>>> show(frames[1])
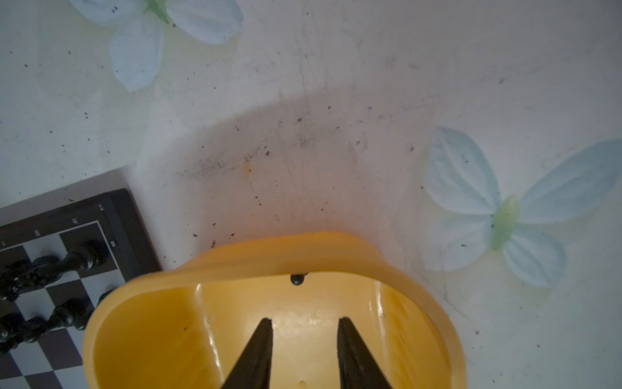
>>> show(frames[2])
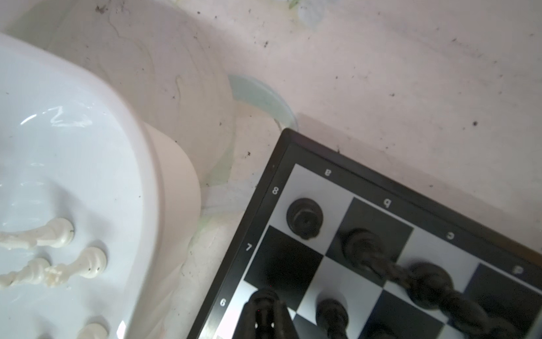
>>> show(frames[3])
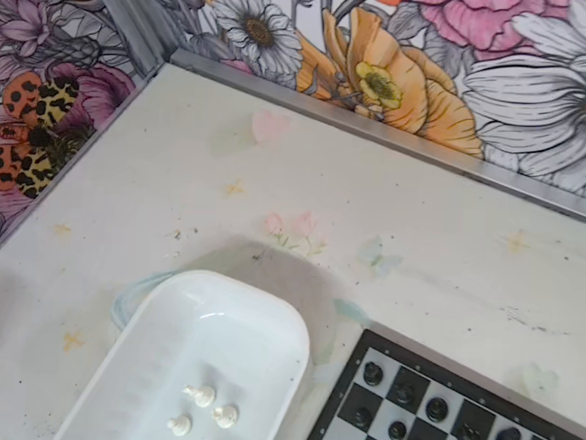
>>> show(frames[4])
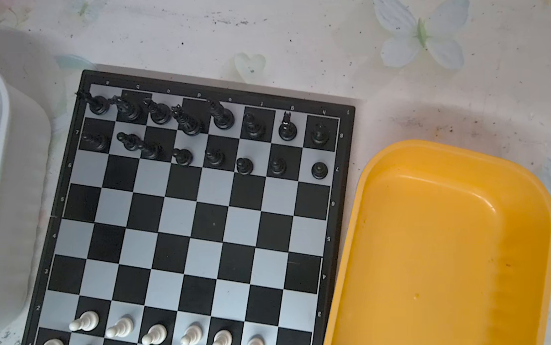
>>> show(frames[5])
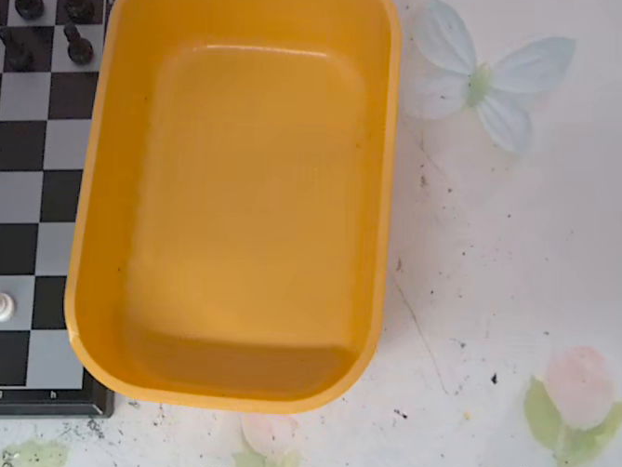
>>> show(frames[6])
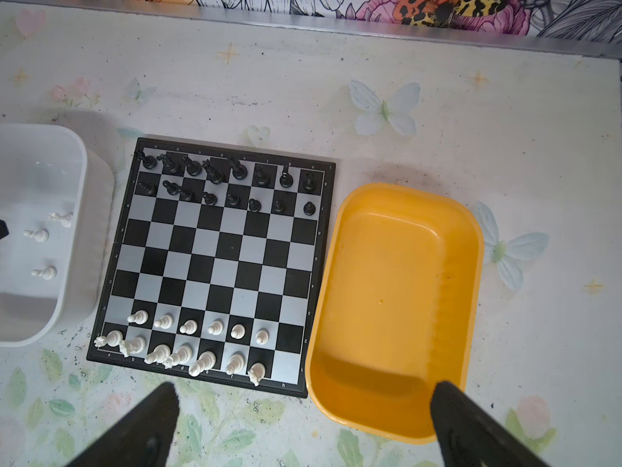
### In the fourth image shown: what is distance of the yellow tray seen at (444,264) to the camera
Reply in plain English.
The yellow tray seen at (444,264) sits about 12 inches away.

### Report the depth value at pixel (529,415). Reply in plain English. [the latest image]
13 inches.

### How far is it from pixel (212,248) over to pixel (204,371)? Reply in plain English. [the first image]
Estimated: 4 inches.

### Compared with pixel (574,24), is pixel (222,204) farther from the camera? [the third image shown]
yes

